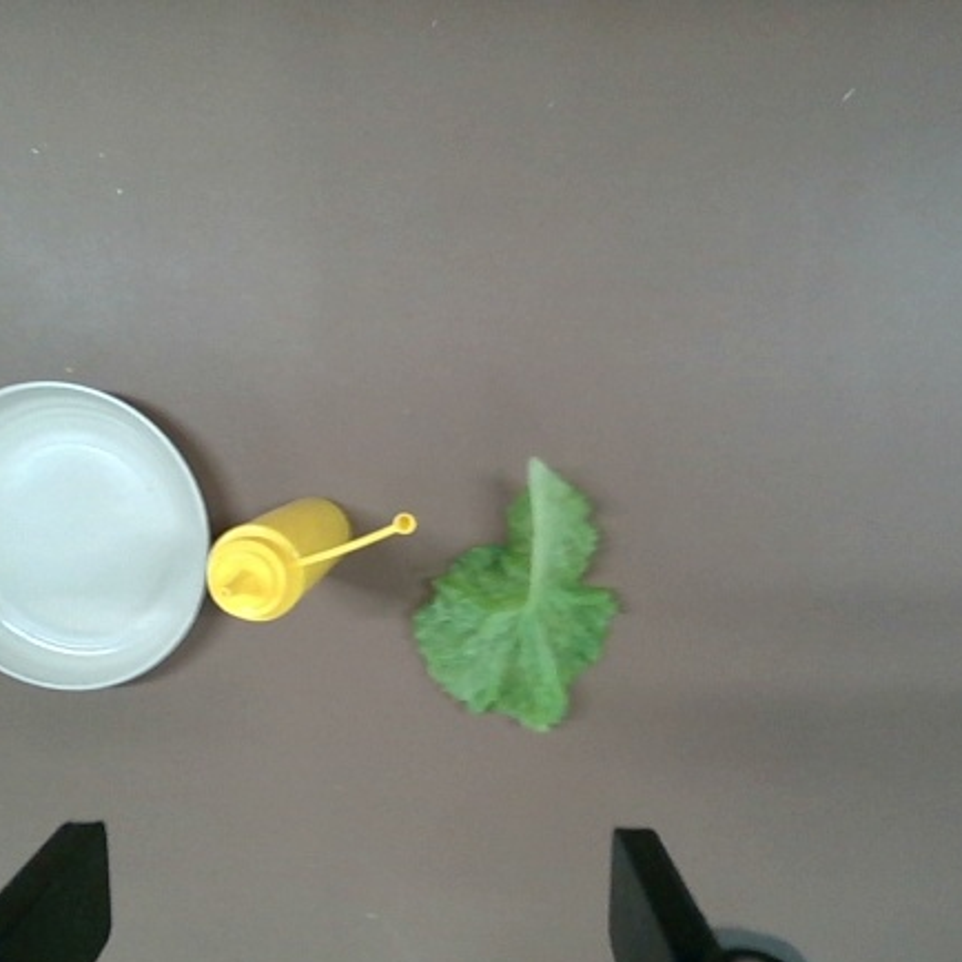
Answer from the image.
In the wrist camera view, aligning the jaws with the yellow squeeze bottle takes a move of 6 centimetres left and 2 centimetres up.
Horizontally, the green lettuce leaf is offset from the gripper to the right.
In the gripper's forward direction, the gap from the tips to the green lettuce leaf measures 36 centimetres.
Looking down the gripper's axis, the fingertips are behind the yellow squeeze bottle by 24 centimetres.
